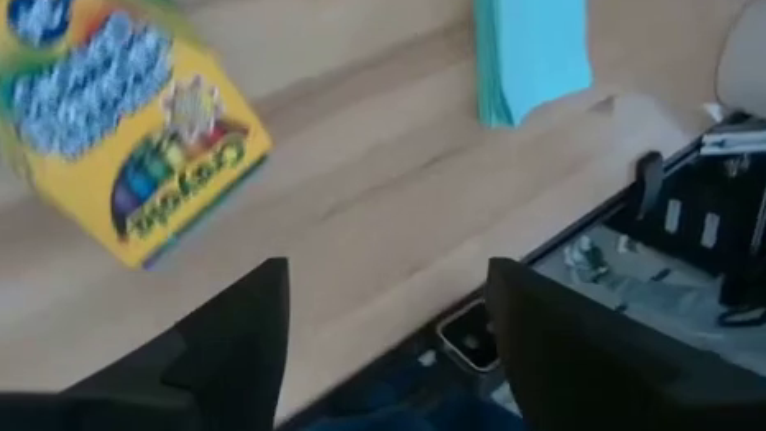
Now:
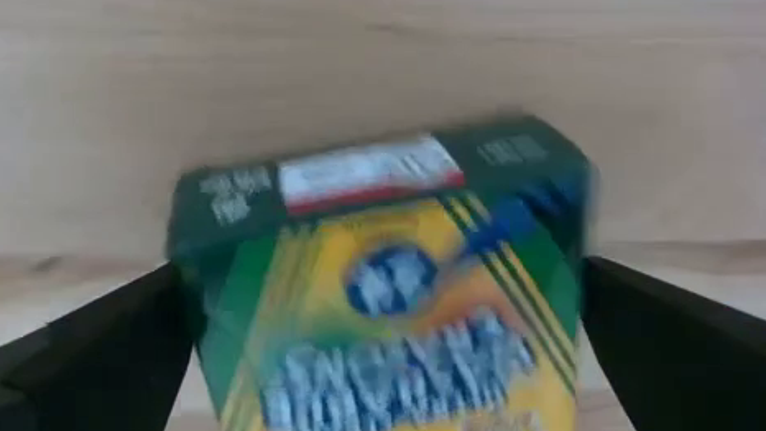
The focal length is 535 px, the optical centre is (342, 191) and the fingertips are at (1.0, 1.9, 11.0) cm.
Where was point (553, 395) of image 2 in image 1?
[201, 57]
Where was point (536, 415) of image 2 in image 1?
[203, 76]
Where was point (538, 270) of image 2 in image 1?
out of view
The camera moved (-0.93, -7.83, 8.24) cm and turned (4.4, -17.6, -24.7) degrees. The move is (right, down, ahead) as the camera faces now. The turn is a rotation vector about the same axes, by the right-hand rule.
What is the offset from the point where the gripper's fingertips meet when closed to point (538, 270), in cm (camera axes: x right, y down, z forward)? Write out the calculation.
Same point in image 1: out of view, so can't triangulate
Depth by eye ≈ 9.1 cm
Right of the camera = (x - centre x) * depth / focal length = (538 - 342) * 9.1 / 535 = 3.3 cm
Down from the camera = (y - centre y) * depth / focal length = (270 - 191) * 9.1 / 535 = 1.3 cm
From the fingertips = (right, down, depth) - fingertips = (3.3, 1.3, 9.1) - (1.0, 1.9, 11.0) = (2.3, -0.6, -1.9) cm
Would closing now pinch that exact spot? maybe
